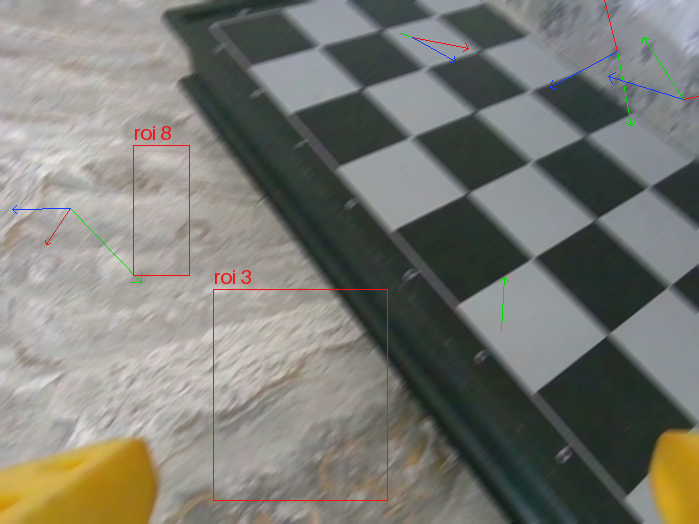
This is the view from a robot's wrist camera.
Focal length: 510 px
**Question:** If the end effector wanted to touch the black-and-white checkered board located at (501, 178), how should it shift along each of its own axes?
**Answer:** 4.5 cm to the right, 1.3 cm up, 14.9 cm forward

